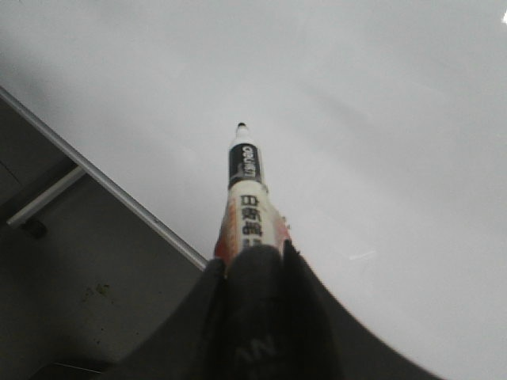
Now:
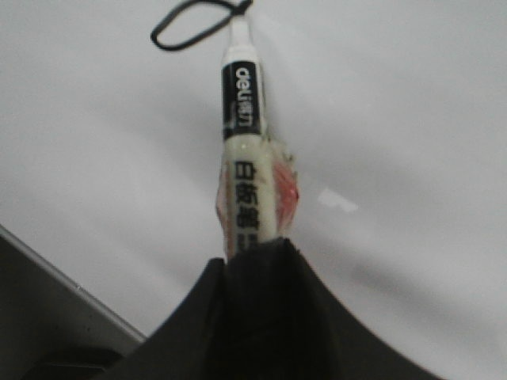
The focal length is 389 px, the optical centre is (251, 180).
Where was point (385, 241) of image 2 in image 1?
[403, 121]
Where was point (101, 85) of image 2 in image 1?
[237, 41]
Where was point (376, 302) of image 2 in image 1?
[396, 162]
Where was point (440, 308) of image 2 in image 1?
[434, 159]
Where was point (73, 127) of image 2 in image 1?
[208, 71]
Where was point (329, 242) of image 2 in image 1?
[369, 126]
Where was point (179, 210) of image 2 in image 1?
[271, 122]
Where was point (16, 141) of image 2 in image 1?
[158, 87]
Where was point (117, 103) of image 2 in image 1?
[245, 51]
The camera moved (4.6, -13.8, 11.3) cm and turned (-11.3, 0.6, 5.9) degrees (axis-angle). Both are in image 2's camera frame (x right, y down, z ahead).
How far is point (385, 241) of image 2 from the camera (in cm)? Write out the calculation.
Match in image 1: (403, 121)
Lens distortion: small
With the camera's turn undone = (403, 121) rotated by (11.3, -0.6, -5.9) degrees = (395, 23)
Shift in y = 23 - 241 = -218 px
Pixels from centre = 23 - 180 = -157 px
Depth = (focal length * move down - pixels from centre * move ahead) / shift = (389 * (-13.8) - (-157) * 11.3) / (-218) = (-5368.2 - (-1774.1)) / (-218) = -3594.1 / (-218) = 16.5 cm
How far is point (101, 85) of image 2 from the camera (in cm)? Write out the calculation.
Match in image 1: (237, 41)
Lens distortion: small
With the camera's turn undone = (237, 41) rotated by (11.3, -0.6, -5.9) degrees = (212, -51)
Shift in y = -51 - 85 = -136 px
Pixels from centre = -51 - 180 = -231 px
Depth = (focal length * move down - pixels from centre * move ahead) / shift = (389 * (-13.8) - (-231) * 11.3) / (-136) = (-5368.2 - (-2610.3)) / (-136) = -2757.9 / (-136) = 20.3 cm
